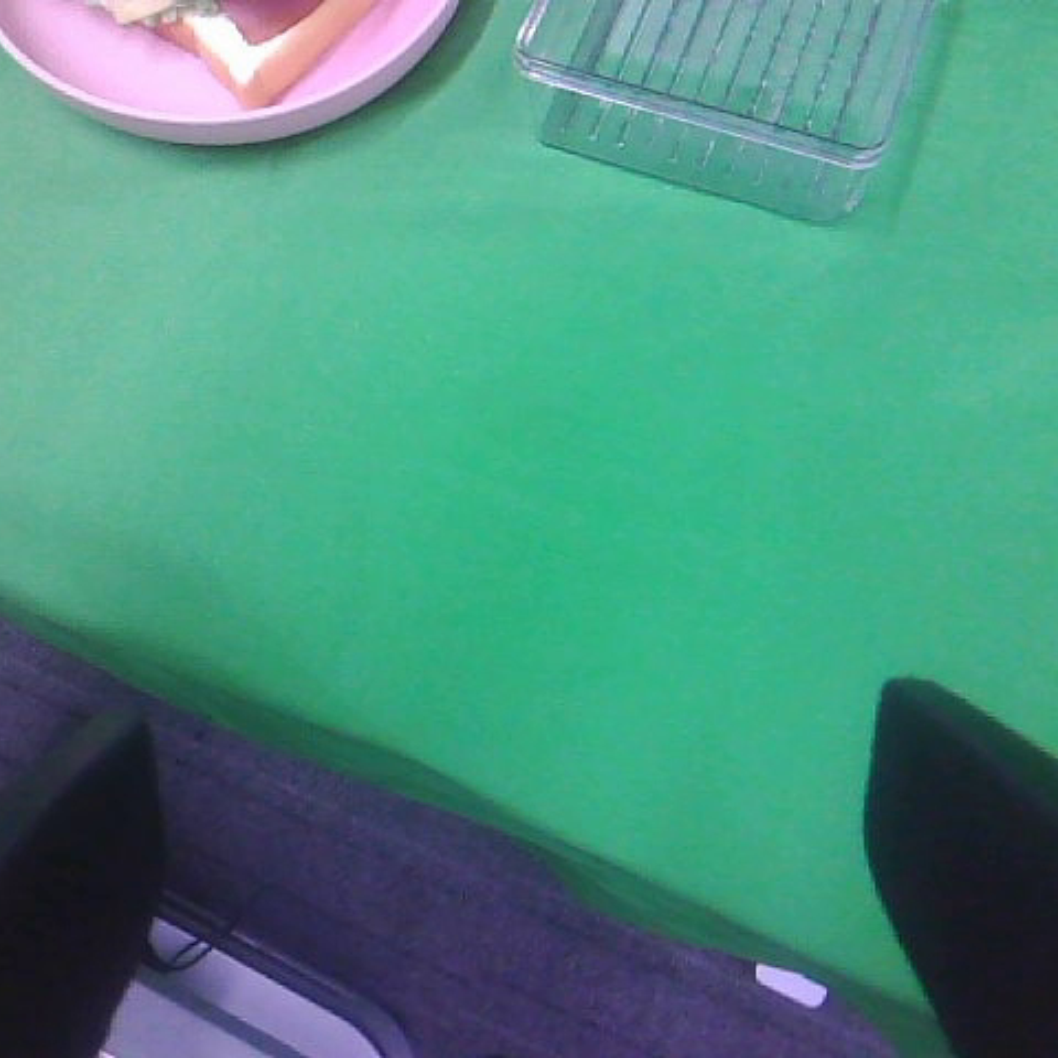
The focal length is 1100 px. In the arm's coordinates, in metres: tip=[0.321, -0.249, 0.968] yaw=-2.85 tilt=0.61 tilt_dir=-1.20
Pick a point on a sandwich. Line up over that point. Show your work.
Sandwich: pixel (258, 42)
Where the gripper would land: (517, 771)
Error right in the image: about -0.097 m
Error up in the image: about 0.268 m
Image right, in the arm's axes = (cos(yaw), sin(yaw)) = (cos(-2.85), sin(-2.85)) = (-0.958, -0.287)
Image up, in the arm's axes = (-sin(yaw), cos(yaw)) = (0.287, -0.958)
Move = error right * image right + error up * image up = -0.097 * (-0.958, -0.287) + 0.268 * (0.287, -0.958) = (0.170, -0.229) m
Target = tip + move = (0.321, -0.249) + (0.170, -0.229) = (0.491, -0.478) m
Distance to move = sqrt(0.170^2 + (-0.229)^2) = 0.285 m
Lined up to begin with (within 0.02 m)? 0.285 >= 0.02, so no
